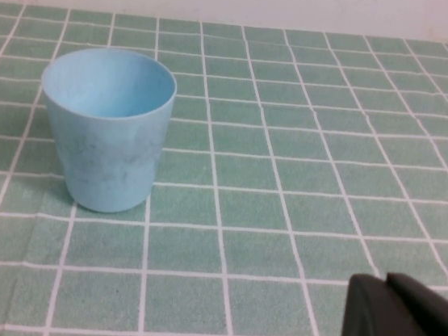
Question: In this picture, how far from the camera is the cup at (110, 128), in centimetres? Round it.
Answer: about 27 cm

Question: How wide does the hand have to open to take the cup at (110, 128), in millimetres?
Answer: about 72 mm

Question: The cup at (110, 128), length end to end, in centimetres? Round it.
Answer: about 11 cm

